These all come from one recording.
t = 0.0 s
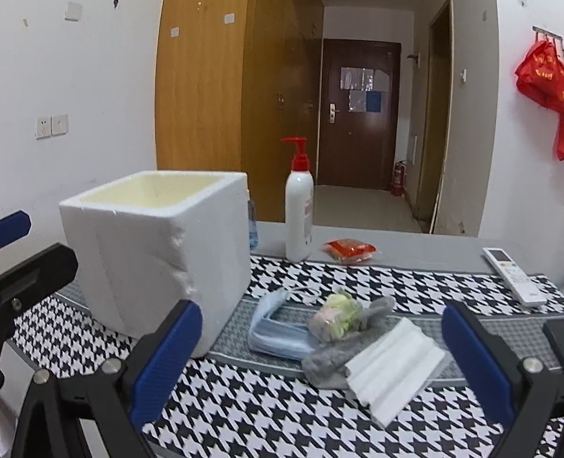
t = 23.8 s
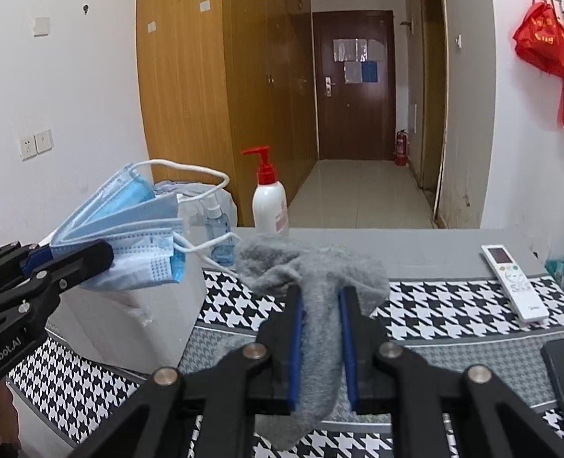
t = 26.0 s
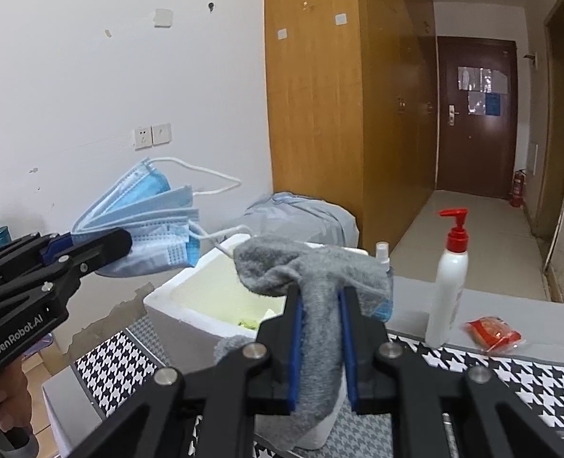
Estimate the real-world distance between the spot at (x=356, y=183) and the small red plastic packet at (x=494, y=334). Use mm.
About 1207 mm.
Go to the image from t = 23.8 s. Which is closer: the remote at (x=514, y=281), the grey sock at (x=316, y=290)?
Looks like the grey sock.
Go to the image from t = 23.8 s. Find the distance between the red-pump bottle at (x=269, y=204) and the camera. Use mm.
It's 407 mm away.
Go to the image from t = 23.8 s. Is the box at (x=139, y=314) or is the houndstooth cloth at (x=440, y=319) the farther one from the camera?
I think the houndstooth cloth.
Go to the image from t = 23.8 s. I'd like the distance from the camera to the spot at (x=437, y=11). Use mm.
About 1761 mm from the camera.
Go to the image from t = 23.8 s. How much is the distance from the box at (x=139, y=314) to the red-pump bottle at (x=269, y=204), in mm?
Somewhere around 228 mm.
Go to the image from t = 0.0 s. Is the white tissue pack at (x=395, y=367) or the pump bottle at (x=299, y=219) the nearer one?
That's the white tissue pack.
